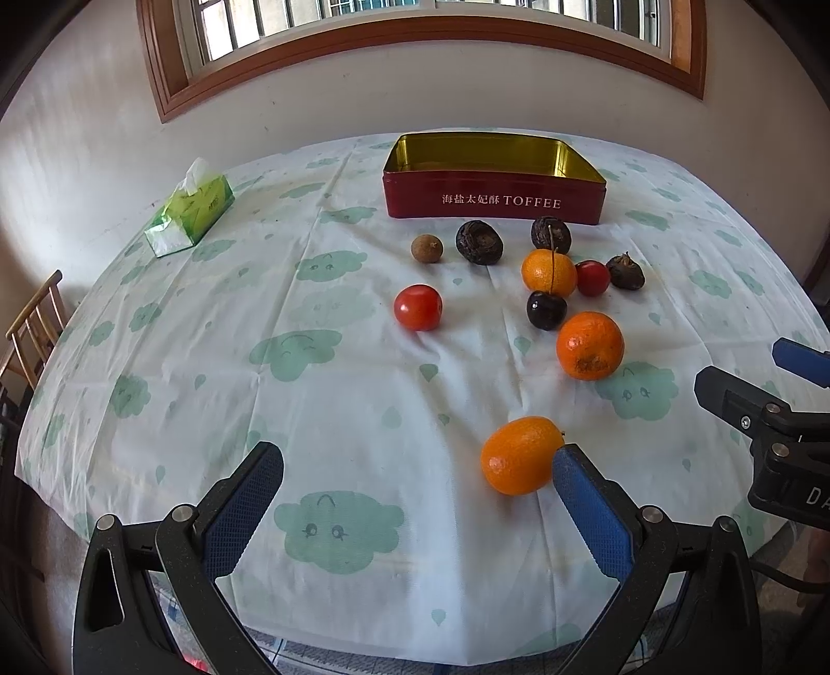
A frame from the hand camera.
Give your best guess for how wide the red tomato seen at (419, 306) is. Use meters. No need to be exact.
0.03 m

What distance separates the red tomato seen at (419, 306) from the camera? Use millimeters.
Somewhere near 197 mm.

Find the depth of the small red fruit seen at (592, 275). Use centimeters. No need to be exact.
Close to 21 cm.

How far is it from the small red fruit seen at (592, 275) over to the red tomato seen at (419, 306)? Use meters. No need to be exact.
approx 0.13 m

